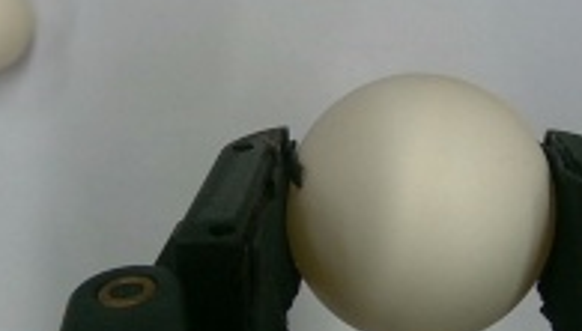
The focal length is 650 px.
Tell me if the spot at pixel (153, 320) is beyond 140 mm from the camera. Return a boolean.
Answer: False
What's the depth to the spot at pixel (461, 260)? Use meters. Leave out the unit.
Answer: 0.071
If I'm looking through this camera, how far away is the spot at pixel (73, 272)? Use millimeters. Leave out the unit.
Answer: 246
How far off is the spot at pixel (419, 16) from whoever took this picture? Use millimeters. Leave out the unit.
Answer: 250
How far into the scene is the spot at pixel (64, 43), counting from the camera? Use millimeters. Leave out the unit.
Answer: 263
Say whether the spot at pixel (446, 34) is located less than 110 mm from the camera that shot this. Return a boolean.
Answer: False
